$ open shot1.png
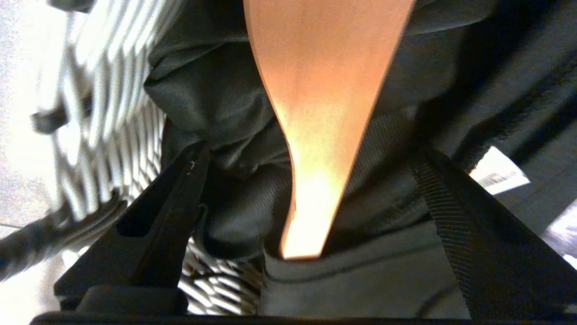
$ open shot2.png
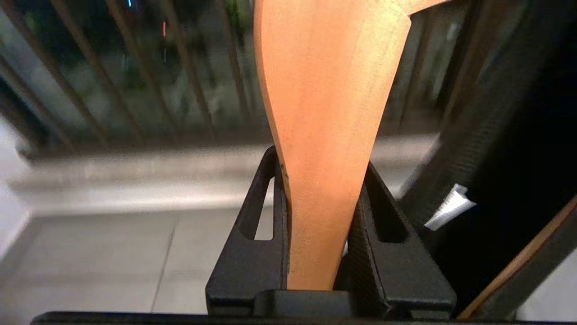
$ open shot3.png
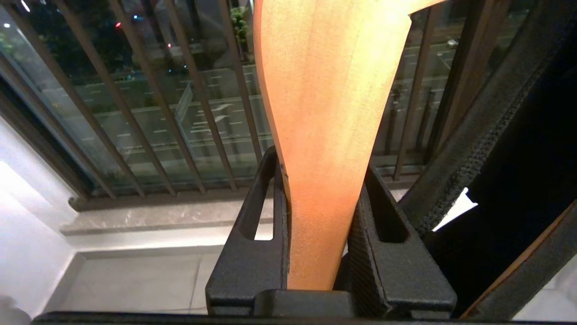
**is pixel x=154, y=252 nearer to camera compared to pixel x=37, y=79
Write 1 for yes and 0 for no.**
0

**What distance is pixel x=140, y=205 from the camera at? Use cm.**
119.3 cm

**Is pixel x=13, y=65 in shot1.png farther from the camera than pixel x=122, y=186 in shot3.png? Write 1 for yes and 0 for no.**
0

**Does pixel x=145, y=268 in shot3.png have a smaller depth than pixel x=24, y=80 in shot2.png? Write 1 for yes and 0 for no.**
0

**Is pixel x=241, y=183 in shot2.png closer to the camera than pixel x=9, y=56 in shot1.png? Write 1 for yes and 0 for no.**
0

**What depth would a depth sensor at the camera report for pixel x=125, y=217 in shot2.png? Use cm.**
115.1 cm

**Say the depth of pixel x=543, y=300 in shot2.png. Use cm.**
89.6 cm

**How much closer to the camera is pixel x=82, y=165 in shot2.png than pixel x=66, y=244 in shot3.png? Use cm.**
27.1 cm

